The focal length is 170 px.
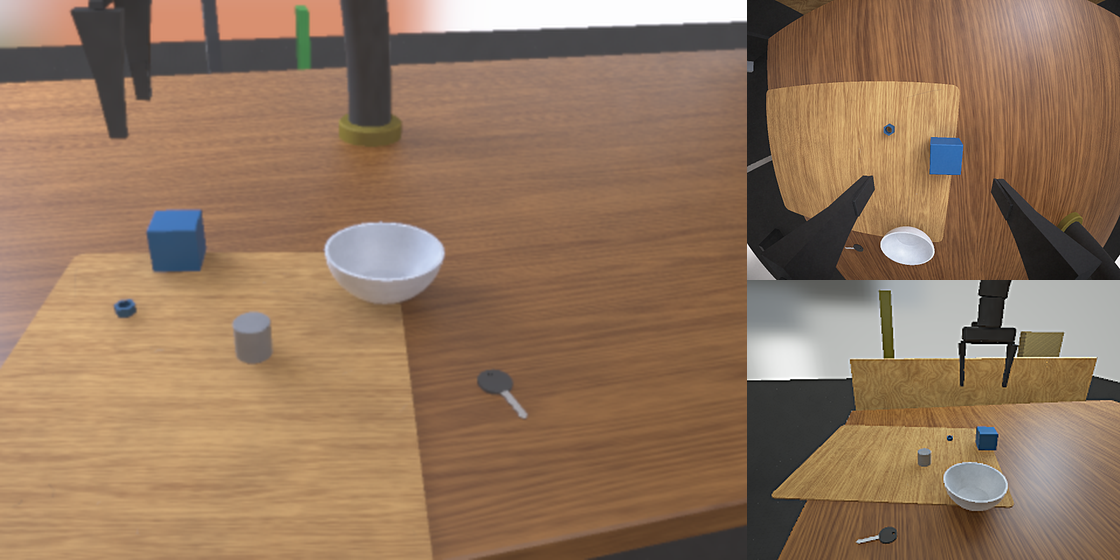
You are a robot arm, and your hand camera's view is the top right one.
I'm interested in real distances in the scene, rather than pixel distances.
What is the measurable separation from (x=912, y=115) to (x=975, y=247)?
322 mm

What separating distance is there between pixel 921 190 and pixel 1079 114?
1.151ft

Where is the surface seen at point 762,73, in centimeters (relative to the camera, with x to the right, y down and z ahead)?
(-155.7, -60.2, 91.4)

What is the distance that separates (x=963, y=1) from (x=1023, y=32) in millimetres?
117

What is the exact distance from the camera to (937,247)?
0.333 metres

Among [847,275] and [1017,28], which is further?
[847,275]

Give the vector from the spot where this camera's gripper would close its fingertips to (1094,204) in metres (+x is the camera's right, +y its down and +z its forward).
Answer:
(0.468, 0.153, 0.189)

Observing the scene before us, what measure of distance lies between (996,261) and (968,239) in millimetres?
136

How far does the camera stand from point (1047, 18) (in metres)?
0.216

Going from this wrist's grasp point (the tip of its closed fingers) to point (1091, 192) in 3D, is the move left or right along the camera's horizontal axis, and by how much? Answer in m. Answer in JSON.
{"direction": "right", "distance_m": 0.424}

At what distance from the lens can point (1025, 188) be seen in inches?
11.65

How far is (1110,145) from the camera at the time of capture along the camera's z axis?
27.2cm

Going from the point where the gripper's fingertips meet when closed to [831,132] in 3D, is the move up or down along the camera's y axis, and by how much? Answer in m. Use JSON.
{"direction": "up", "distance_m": 0.048}

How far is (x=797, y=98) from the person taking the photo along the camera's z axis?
10.03 inches

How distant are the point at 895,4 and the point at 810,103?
0.761 feet

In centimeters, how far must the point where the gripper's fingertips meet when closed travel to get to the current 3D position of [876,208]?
23.5

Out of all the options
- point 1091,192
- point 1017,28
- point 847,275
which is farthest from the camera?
point 847,275

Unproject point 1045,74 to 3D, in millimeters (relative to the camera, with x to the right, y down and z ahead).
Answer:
(199, -116, 244)

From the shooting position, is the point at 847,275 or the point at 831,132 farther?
the point at 847,275

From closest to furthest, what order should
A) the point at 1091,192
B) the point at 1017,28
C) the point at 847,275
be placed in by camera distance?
the point at 1017,28
the point at 1091,192
the point at 847,275

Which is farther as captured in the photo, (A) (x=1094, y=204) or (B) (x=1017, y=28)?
(A) (x=1094, y=204)

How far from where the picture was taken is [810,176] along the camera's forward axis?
29.4 cm

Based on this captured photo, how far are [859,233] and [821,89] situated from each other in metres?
0.320

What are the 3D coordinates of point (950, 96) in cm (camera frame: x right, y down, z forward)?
(2.5, -6.7, 25.5)

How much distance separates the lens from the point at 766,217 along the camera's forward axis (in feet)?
4.335

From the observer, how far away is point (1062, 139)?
0.890 ft

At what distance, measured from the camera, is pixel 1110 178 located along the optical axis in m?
0.296
